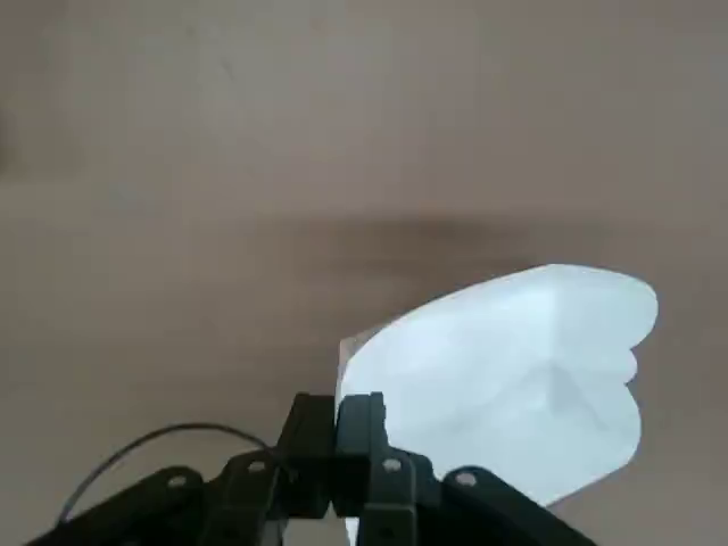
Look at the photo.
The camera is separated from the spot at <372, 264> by 25.4 centimetres.
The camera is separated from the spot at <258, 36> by 22.0 centimetres.
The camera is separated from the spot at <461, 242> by 25.0 centimetres.
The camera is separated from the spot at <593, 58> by 22.2 centimetres.
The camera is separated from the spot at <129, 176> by 24.0 centimetres.
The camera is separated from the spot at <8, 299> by 26.1 centimetres.
